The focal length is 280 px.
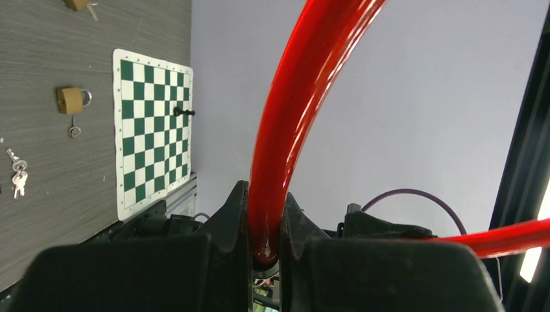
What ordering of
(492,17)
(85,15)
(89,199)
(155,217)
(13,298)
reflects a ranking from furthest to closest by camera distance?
1. (492,17)
2. (155,217)
3. (89,199)
4. (85,15)
5. (13,298)

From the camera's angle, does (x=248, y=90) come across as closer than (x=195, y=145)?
Yes

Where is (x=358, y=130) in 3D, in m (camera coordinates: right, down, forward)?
(0.249, -0.078, 0.831)

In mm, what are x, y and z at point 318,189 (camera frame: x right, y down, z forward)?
(138, 103, 885)

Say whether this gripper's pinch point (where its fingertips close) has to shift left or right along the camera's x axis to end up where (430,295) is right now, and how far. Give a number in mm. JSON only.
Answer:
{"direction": "right", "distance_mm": 20}

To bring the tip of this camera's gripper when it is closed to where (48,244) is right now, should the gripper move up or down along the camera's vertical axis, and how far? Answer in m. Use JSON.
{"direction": "down", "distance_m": 0.111}

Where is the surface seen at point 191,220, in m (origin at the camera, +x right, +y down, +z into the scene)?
(-0.179, 0.137, 0.601)

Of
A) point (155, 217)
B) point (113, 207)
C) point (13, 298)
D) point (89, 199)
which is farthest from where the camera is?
point (155, 217)

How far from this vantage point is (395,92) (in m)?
0.795

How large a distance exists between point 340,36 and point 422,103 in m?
0.846

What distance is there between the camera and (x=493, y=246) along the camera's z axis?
120 millimetres

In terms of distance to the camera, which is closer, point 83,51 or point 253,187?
point 253,187

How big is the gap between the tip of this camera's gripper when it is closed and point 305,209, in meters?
0.779

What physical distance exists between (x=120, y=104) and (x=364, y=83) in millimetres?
624

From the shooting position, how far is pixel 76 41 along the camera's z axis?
1.380 ft

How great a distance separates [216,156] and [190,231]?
14.16 inches

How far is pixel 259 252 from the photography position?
0.104 metres

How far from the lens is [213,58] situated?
0.839m

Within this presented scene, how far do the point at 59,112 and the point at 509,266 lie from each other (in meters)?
3.136

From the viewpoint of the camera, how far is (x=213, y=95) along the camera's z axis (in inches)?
34.01

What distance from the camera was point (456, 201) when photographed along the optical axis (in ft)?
2.744

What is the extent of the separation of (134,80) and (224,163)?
406 millimetres

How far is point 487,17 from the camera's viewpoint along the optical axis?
2.388 feet

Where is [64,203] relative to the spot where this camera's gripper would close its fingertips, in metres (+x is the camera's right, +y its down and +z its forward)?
(-0.324, 0.054, 0.282)

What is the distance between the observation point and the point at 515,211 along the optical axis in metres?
2.296

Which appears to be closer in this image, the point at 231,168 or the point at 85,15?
the point at 85,15

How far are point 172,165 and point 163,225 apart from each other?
19.8 cm
